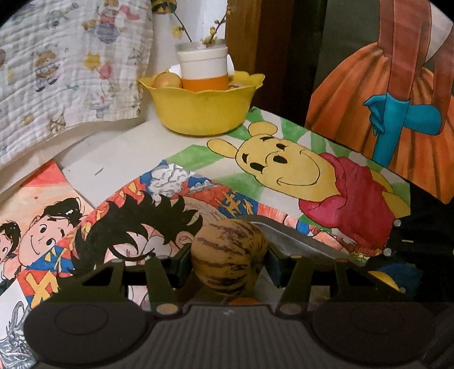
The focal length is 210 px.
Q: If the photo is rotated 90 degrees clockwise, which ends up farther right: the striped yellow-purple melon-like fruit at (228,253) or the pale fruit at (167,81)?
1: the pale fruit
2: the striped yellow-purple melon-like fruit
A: 1
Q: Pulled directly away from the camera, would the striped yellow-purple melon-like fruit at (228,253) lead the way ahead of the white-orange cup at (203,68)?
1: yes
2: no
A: 2
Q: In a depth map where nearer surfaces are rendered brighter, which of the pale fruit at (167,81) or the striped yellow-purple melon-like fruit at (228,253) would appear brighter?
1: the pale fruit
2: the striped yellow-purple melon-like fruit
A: 2
